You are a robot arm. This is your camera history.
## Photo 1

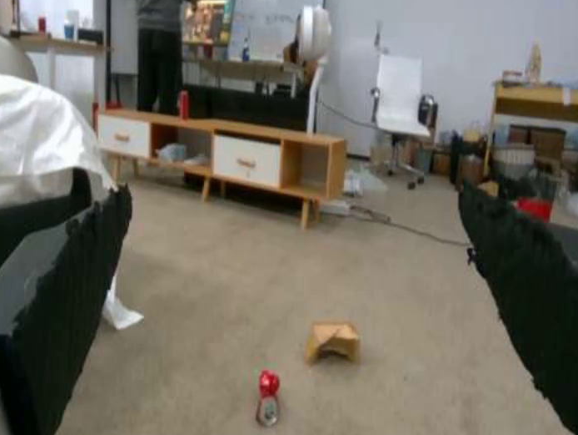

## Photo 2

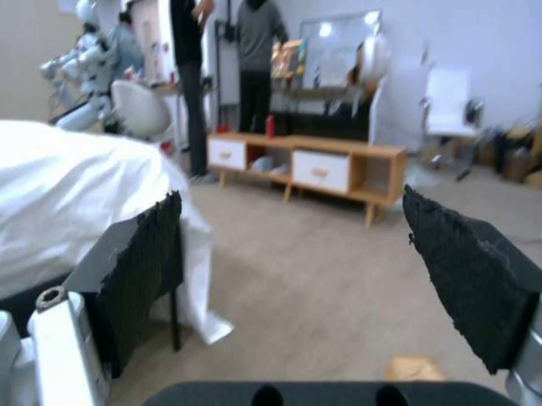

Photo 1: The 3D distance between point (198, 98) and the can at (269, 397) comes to 2.02 m.
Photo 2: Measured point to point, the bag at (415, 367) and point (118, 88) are 3.13 m apart.
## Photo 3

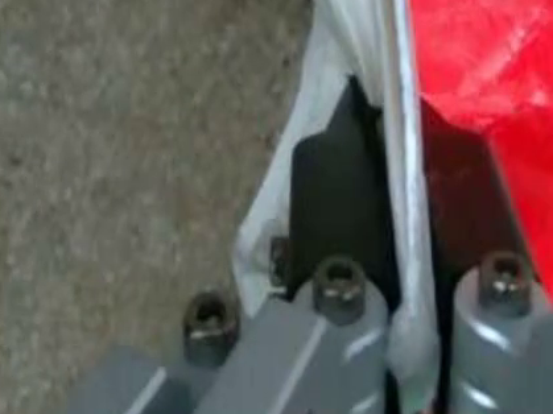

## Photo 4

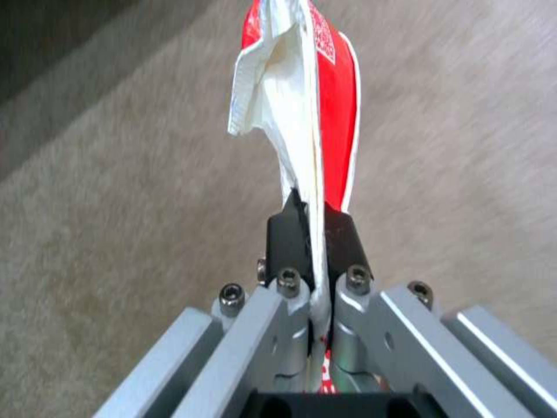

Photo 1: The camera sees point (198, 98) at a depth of 2.68 m.
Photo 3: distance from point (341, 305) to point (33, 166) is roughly 0.09 m
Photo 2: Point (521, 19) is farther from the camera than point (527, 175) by 0.53 m.
